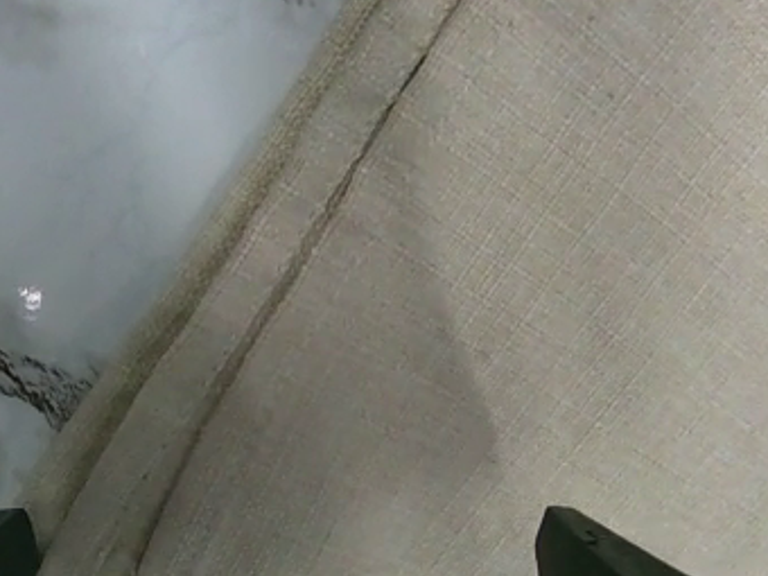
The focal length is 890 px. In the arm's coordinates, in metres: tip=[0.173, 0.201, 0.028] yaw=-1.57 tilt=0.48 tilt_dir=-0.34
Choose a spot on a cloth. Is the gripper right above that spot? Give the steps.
Cloth: pixel (631, 217)
Going straight down, the gripper lands at: (270, 488)
Gap right in the image ≈ 0.064 m
Gap up in the image ≈ 0.046 m
Image right, in the arm's axes = (cos(yaw), sin(yaw)) = (cos(-1.57), sin(-1.57)) = (0.001, -1.000)
Image up, in the arm's axes = (-sin(yaw), cos(yaw)) = (1.000, 0.001)
Move = gap right × image right + gap up × image up = 0.064 × (0.001, -1.000) + 0.046 × (1.000, 0.001) = (0.046, -0.064) m
Goal = tip + move = (0.173, 0.201) + (0.046, -0.064) = (0.219, 0.137) m
Distance to move = √(0.046² + (-0.064)²) = 0.079 m
Lined up (within 0.02 m)? 0.079 ≥ 0.02, so no
